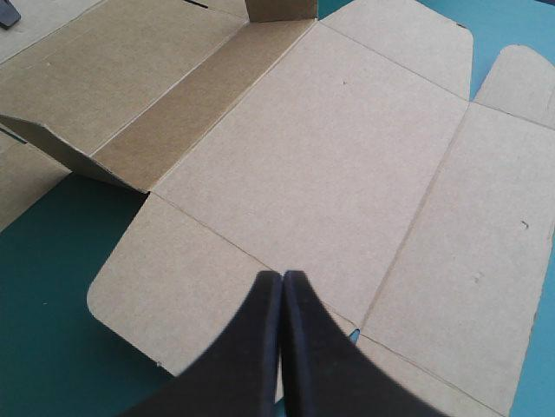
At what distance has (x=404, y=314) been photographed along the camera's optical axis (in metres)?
0.301

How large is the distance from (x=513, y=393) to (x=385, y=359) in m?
0.081

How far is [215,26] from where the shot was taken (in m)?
0.509

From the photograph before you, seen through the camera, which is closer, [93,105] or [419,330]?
[419,330]

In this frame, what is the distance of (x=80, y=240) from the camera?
1.089 feet

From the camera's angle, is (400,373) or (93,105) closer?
(400,373)

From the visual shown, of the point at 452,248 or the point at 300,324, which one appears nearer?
the point at 300,324

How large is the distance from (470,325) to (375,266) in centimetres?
7.4

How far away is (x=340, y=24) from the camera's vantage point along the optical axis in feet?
1.607

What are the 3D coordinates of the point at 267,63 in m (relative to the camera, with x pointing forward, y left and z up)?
(0.431, 0.009, 0.125)

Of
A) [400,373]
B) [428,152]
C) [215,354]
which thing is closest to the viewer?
[215,354]

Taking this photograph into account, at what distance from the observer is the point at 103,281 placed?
0.264m

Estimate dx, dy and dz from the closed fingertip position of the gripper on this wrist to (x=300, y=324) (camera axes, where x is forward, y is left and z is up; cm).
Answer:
(-3.3, -0.4, 0.4)

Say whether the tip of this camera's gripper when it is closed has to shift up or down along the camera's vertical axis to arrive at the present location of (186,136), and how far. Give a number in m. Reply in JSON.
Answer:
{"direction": "up", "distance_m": 0.076}

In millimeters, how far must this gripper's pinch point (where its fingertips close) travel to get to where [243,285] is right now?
172

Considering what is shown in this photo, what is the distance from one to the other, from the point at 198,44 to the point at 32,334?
0.335 metres

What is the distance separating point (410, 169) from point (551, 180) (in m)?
0.124

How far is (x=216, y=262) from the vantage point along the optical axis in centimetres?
29.4

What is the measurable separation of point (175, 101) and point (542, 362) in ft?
1.191

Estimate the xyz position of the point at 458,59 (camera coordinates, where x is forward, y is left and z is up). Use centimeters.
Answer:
(48.7, -20.5, 14.5)

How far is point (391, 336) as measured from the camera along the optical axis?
29.1 centimetres

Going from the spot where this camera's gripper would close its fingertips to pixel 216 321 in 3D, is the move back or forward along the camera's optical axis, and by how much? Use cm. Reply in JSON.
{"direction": "forward", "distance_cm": 14.4}

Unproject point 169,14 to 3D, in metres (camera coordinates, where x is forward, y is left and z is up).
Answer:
(0.525, 0.130, 0.211)

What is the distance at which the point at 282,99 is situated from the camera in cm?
40.6

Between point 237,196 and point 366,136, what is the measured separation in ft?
0.478

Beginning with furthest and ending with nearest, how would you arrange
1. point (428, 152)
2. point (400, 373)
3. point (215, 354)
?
1. point (428, 152)
2. point (400, 373)
3. point (215, 354)

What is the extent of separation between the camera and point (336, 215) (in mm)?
345
